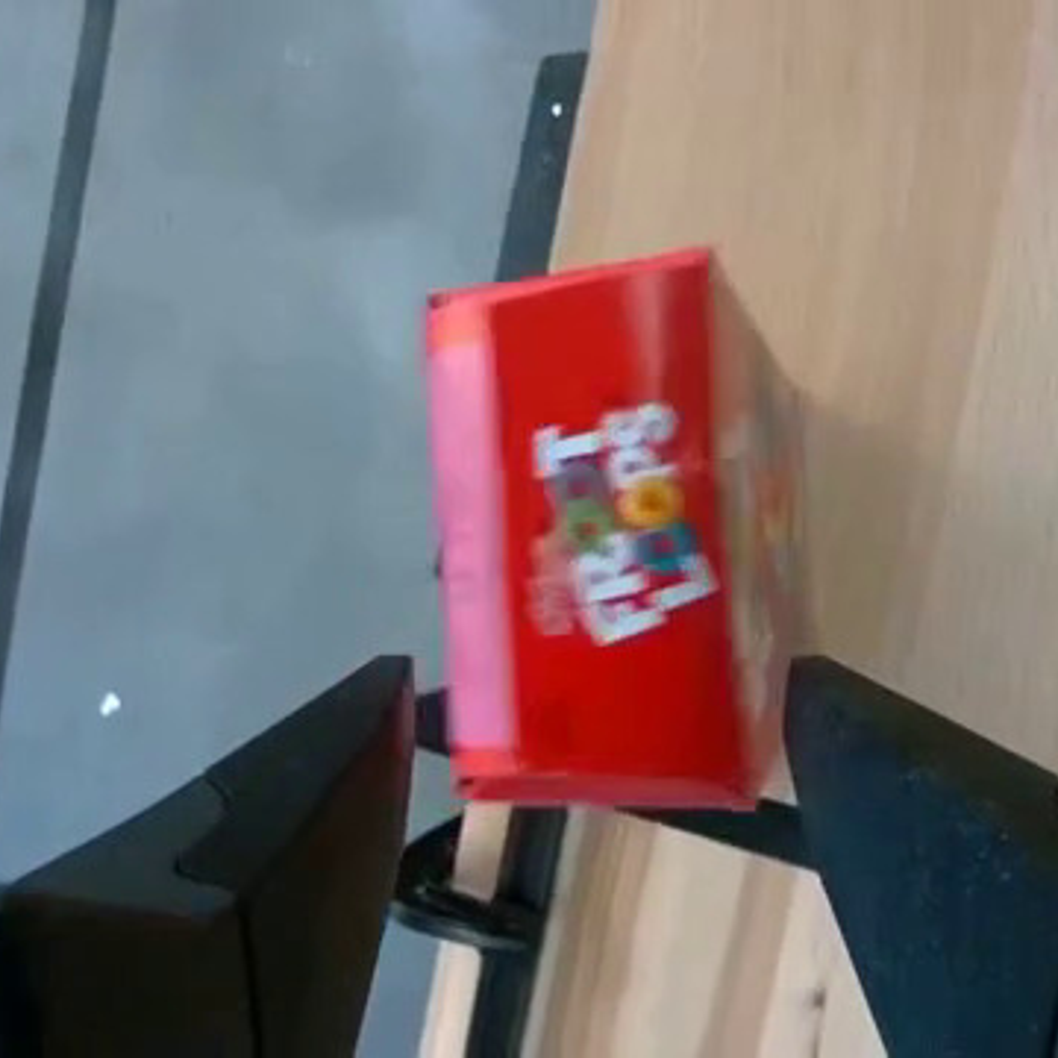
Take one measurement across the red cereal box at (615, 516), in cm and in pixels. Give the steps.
True size ≈ 6.8 cm
Endpoints: (600, 268), (633, 805)
Size in pixels = √((633 - 600)² + (805 - 268)²) = 538 px
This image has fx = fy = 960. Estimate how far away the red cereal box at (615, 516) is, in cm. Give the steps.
Distance = focal length × true size / size in pixels = 960 × 6.8 / 538 = 12.1 cm
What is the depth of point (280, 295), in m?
1.502
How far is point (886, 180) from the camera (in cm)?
22.4
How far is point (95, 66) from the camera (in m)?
1.661
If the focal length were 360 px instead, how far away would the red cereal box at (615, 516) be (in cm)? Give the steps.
Distance = focal length × true size / size in pixels = 360 × 6.8 / 538 = 4.6 cm
